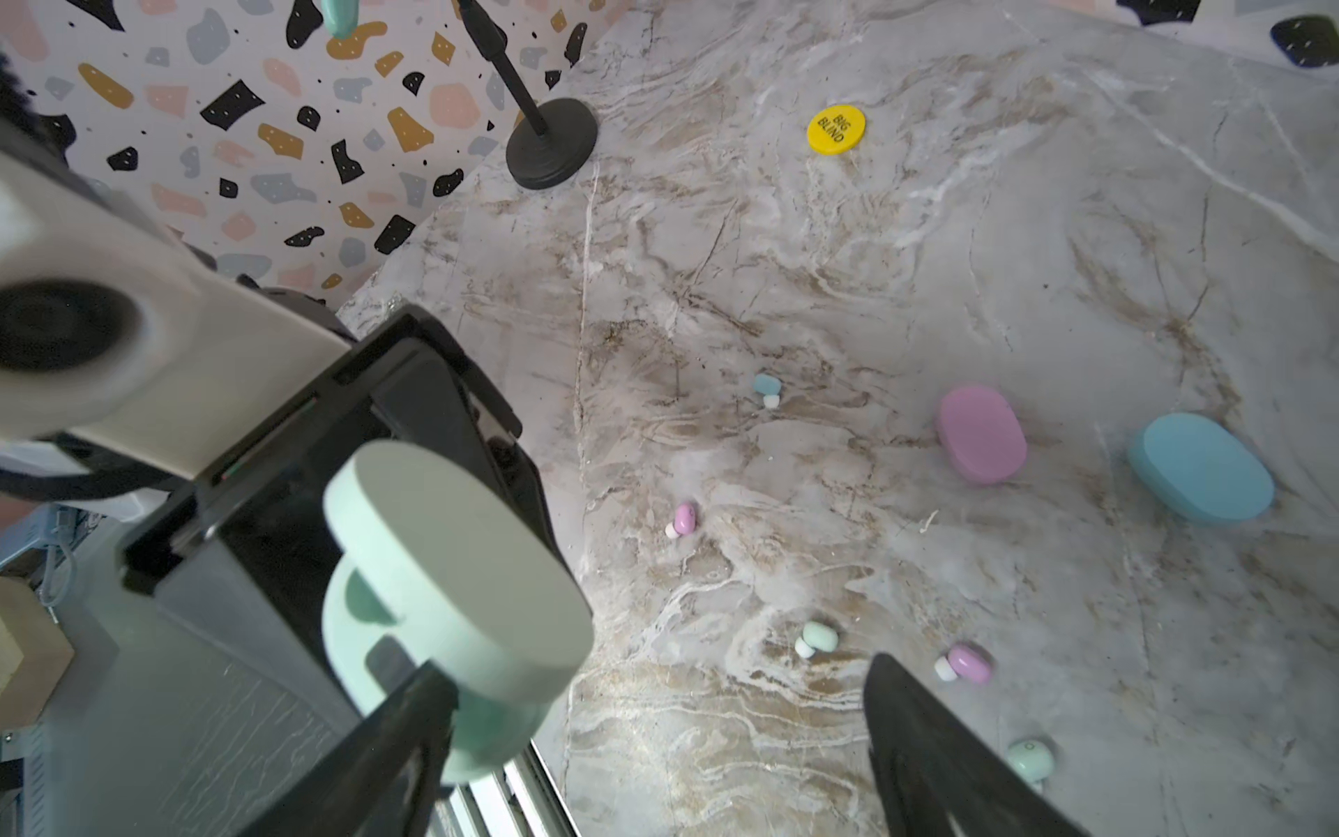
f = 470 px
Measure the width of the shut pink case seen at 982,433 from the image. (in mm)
46 mm

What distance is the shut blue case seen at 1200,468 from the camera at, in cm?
25.8 cm

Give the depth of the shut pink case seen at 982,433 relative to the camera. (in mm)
297 mm

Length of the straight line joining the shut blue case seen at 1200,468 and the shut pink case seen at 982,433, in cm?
10.3 cm

